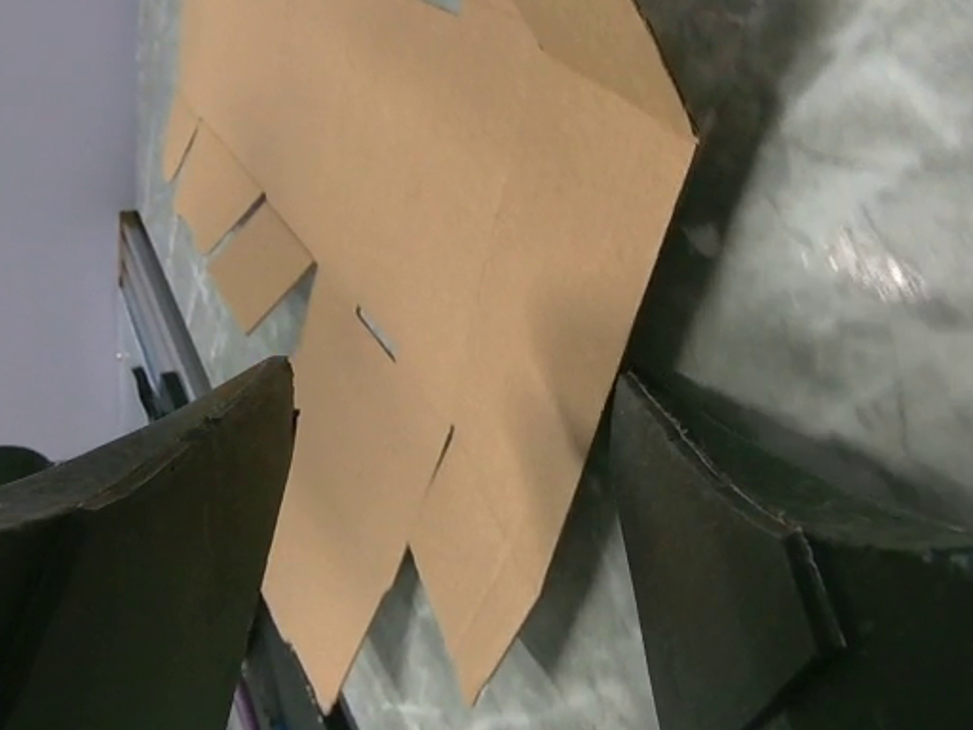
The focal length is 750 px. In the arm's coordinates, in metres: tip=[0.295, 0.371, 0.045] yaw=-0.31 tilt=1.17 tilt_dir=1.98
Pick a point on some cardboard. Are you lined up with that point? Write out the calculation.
Cardboard: pixel (474, 166)
Going straight down, the gripper lands at: (552, 362)
Gap right in the picture ≈ -0.036 m
Gap up in the picture ≈ 0.044 m
Picture right, in the arm's axes = (cos(yaw), sin(yaw)) = (cos(-0.31), sin(-0.31)) = (0.952, -0.305)
Picture up, in the arm's axes = (-sin(yaw), cos(yaw)) = (0.305, 0.952)
Move = gap right × picture right + gap up × picture up = -0.036 × (0.952, -0.305) + 0.044 × (0.305, 0.952) = (-0.021, 0.053) m
Target = tip + move = (0.295, 0.371) + (-0.021, 0.053) = (0.274, 0.424) m
Distance to move = √((-0.021)² + 0.053²) = 0.057 m
Lined up (within 0.02 m)? 0.057 ≥ 0.02, so no
